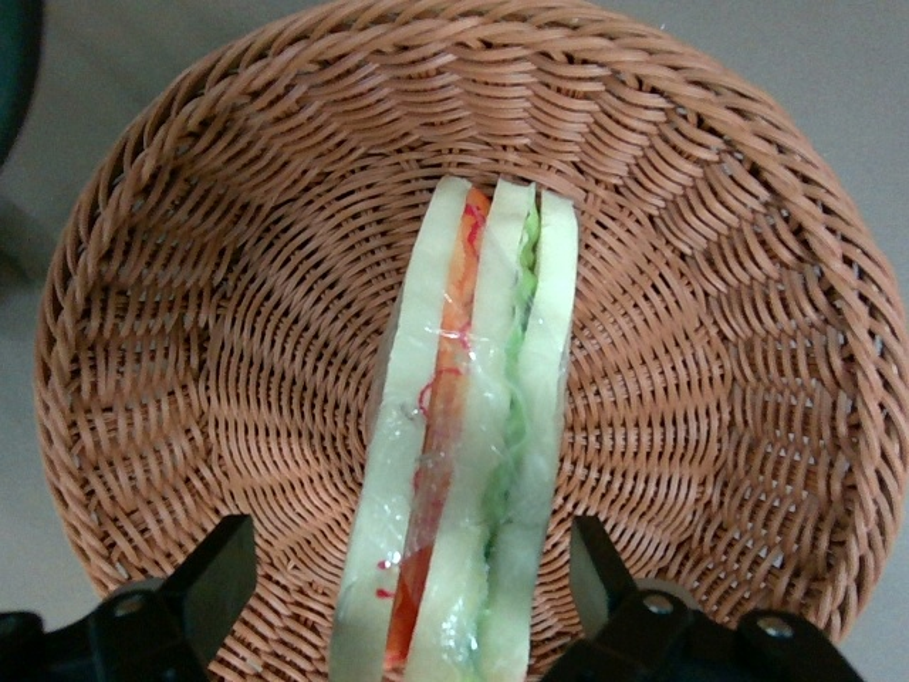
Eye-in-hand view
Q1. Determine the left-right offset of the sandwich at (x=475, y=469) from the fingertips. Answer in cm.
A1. It comes to 1.6 cm right.

